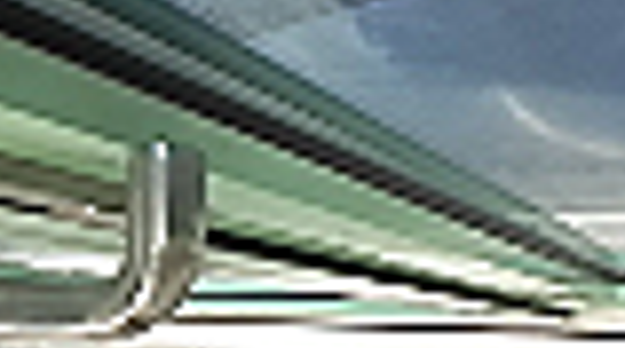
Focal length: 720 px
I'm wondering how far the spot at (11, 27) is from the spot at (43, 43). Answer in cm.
1.1 cm
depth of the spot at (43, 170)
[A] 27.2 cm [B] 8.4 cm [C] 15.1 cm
[A] 27.2 cm
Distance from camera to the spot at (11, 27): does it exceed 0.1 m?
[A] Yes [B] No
[A] Yes
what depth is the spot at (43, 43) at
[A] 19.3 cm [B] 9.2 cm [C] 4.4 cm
[A] 19.3 cm
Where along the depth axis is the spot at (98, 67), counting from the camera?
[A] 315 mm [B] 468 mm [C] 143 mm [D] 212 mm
[D] 212 mm
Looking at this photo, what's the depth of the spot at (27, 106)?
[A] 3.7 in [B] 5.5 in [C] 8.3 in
[C] 8.3 in
